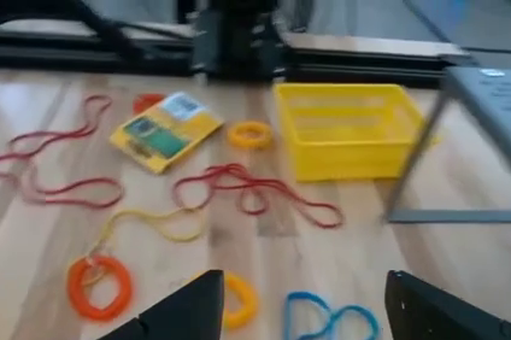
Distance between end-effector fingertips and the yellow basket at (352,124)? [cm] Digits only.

40.8

